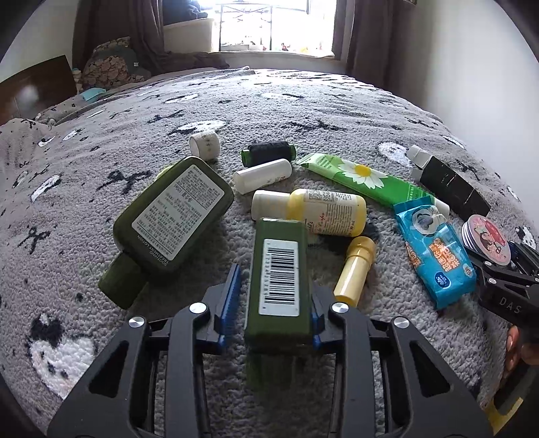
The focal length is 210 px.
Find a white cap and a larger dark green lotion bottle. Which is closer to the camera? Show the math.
White cap: pixel (270, 205), depth ≈ 14.5 cm
Larger dark green lotion bottle: pixel (172, 216), depth ≈ 11.0 cm
Compare the depths: 11.0 < 14.5
Answer: larger dark green lotion bottle
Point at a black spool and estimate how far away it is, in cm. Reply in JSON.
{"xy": [269, 151], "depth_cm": 19.6}
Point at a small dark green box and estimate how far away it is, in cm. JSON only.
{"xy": [279, 279], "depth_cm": 8.5}
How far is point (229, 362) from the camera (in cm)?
8.6
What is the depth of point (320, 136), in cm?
27.2
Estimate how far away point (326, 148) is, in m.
0.25
